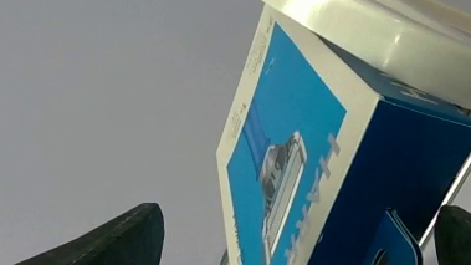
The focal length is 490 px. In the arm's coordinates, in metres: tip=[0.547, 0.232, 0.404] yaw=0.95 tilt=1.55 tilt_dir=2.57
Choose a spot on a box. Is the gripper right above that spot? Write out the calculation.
Box: at (339, 159)
Where the gripper would land: (321, 214)
Gap right in the picture ≈ 0.013 m
Gap up in the picture ≈ 0.012 m
Picture right, in the arm's axes = (cos(yaw), sin(yaw)) = (cos(0.95), sin(0.95)) = (0.582, 0.813)
Picture up, in the arm's axes = (-sin(yaw), cos(yaw)) = (-0.813, 0.582)
Move = gap right × picture right + gap up × picture up = 0.013 × (0.582, 0.813) + 0.012 × (-0.813, 0.582) = (-0.002, 0.018) m
New position = tip + move = (0.547, 0.232) + (-0.002, 0.018) = (0.545, 0.250) m
Length of the move = √((-0.002)² + 0.018²) = 0.018 m
Lined up (within 0.02 m)? 0.018 < 0.02, so yes
